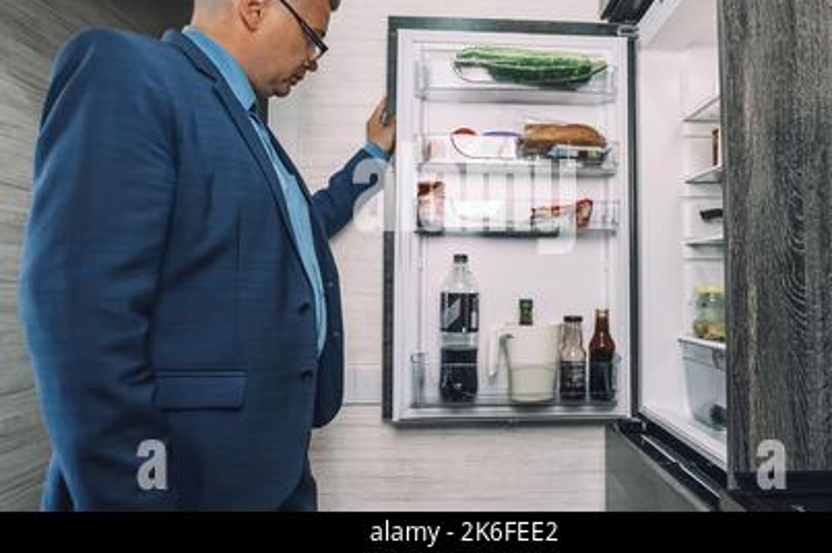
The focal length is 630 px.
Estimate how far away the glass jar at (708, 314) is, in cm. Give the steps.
Edges: (709, 286), (709, 340)
Physical span ≈ 9.0 cm
Span in pixels = 340 - 286 = 54 px
Distance = focal length · physical span / span in pixels = 630 · 9.0 / 54 = 105.0 cm
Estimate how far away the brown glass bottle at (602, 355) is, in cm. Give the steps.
Edges: (602, 308), (602, 402)
Physical span ≈ 17.1 cm
Span in pixels = 402 - 308 = 94 px
Distance = focal length · physical span / span in pixels = 630 · 17.1 / 94 = 114.6 cm
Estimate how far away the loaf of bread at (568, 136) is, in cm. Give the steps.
Edges: (520, 137), (605, 138)
Physical span ≈ 15.1 cm
Span in pixels = √((605 - 520)² + (138 - 137)²) = 85 px
Distance = focal length · physical span / span in pixels = 630 · 15.1 / 85 = 111.9 cm
